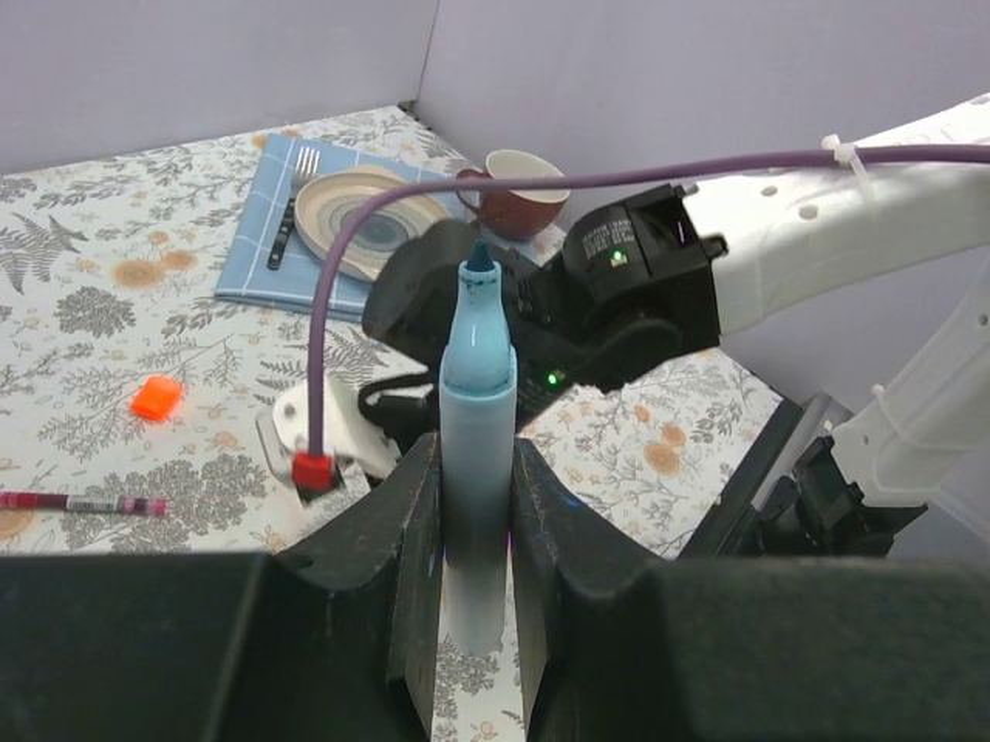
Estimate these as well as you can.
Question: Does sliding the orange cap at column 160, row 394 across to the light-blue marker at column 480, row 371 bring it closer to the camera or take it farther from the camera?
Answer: closer

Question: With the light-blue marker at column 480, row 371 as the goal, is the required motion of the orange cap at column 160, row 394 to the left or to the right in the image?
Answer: right

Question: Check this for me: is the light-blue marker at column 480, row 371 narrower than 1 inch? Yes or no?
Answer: yes

